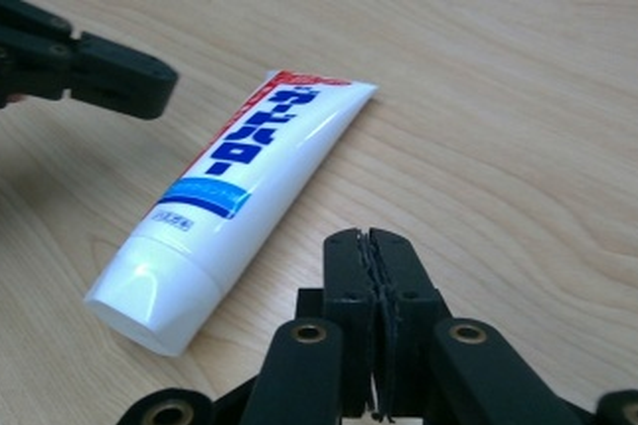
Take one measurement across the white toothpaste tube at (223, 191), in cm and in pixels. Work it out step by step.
Actual size: about 3.8 cm
Edges: (191, 167), (271, 228)
Size in the image = sqrt((271 - 191)^2 + (228 - 167)^2) = 101 px
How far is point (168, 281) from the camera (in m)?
0.134
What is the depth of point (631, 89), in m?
0.198
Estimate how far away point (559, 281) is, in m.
0.152
